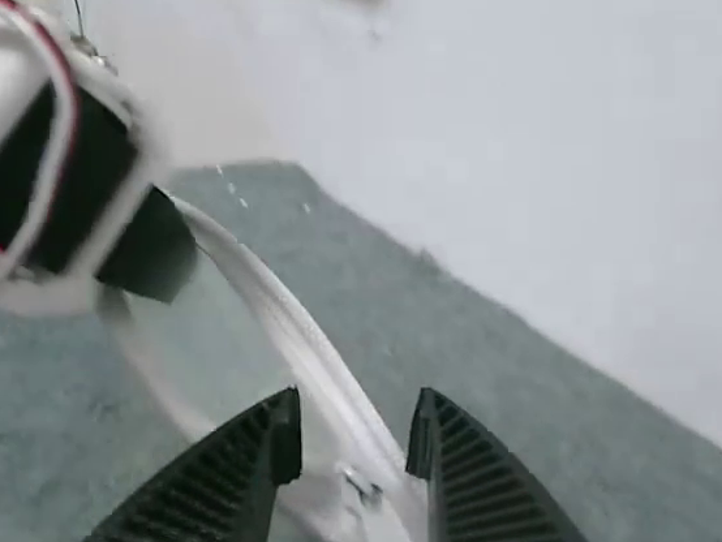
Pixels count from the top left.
**Question:** Which one is deeper in the image, the spot at pixel (x=462, y=439) or the spot at pixel (x=233, y=64)?
**Answer:** spot at pixel (x=233, y=64)

**Question:** Which one is deeper in the image, the spot at pixel (x=403, y=203) or the spot at pixel (x=654, y=190)?
**Answer:** spot at pixel (x=403, y=203)

**Question:** Which one is deeper in the image, the spot at pixel (x=577, y=155) or the spot at pixel (x=211, y=474)?
**Answer:** spot at pixel (x=577, y=155)

**Question:** How far back from the lens is the spot at pixel (x=447, y=81)? Give it in centimetres.
**Answer:** 52.9

**Question:** I'd like to know the distance between the spot at pixel (x=577, y=155) and the spot at pixel (x=654, y=190). Give it in centimetres.
**Answer:** 6.2

